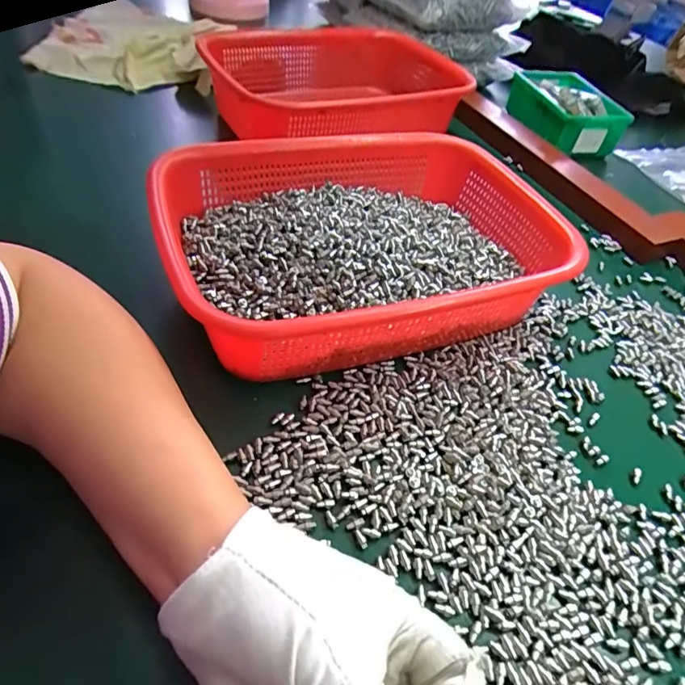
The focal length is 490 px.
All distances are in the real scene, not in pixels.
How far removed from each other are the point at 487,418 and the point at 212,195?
0.269 m

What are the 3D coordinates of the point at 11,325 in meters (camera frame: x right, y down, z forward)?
(-0.158, -0.008, 0.232)

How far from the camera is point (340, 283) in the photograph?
1.092 feet

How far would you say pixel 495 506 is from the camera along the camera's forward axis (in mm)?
273

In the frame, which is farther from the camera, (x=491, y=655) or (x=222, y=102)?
(x=222, y=102)

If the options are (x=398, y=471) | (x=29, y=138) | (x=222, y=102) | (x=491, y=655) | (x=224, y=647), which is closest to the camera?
(x=224, y=647)

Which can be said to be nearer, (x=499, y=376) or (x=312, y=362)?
(x=312, y=362)

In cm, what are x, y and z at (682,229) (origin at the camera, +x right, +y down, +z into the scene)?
(33.2, -11.0, 47.5)

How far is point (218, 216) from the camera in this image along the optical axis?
14.95 inches

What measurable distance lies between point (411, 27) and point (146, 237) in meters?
0.657

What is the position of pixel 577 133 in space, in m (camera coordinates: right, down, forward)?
(0.289, -0.256, 0.596)

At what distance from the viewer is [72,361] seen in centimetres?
23.2

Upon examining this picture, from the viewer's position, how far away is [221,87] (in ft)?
1.788

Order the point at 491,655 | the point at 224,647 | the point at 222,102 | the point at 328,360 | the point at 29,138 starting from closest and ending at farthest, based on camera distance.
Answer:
1. the point at 224,647
2. the point at 491,655
3. the point at 328,360
4. the point at 222,102
5. the point at 29,138

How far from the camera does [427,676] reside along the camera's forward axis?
170mm

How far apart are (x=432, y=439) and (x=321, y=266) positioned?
0.449 feet

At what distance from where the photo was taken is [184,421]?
0.227 metres

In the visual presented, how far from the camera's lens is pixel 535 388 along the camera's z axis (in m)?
0.339

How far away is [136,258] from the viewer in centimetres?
110.3

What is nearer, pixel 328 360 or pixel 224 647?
pixel 224 647

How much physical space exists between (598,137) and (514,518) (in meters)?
0.535

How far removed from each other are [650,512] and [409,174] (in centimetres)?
33.1

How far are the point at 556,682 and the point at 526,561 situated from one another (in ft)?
0.175
